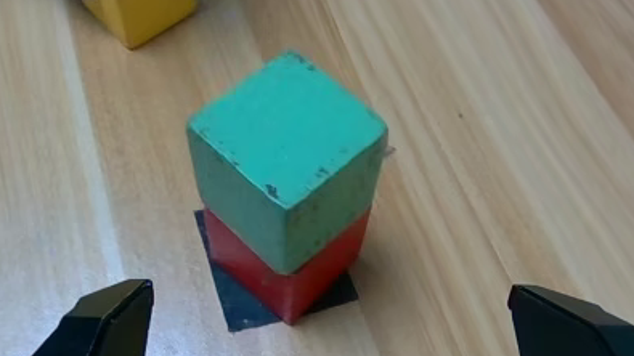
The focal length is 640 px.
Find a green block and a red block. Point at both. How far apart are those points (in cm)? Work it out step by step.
Green block: at (288, 132), depth ≈ 17.4 cm
Red block: at (256, 267), depth ≈ 21.0 cm
Gap across the image ≈ 3.8 cm
Depth gap = 21.0 - 17.4 = 3.6 cm
Distance = sqrt(gap across the image^2 + depth gap^2) = sqrt(3.8^2 + 3.6^2) = 5.2 cm
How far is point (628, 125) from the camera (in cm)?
26.4
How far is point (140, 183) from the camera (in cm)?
25.5
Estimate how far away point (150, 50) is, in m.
0.289
